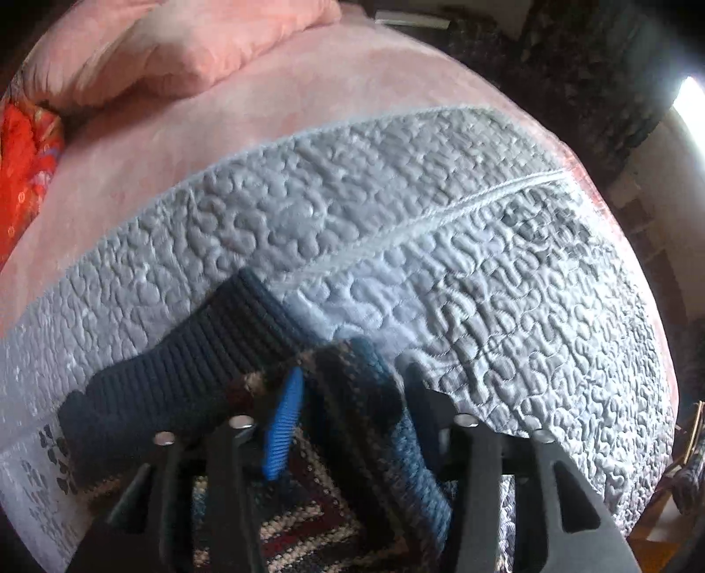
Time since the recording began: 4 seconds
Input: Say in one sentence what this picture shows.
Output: A gripper is held over a dark patterned knitted garment lying on a grey quilted bed cover.
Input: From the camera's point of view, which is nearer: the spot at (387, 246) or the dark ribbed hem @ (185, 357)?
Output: dark ribbed hem @ (185, 357)
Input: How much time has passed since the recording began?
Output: 4 seconds have passed since the recording began.
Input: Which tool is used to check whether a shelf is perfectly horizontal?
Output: A spirit level is used to check that a shelf is horizontal.
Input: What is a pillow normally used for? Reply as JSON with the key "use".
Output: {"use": "supporting the head while resting or sleeping"}
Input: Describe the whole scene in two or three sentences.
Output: The view looks down on a bed with a shiny grey quilted cover over pink bedding, with something soft and pink at the top left. A dark knitted garment with a ribbed edge and a patterned section lies at the bottom, with black gripper parts and a blue piece in front of it. Bright light comes in at the upper right, and the area beyond the bed is mostly dark.
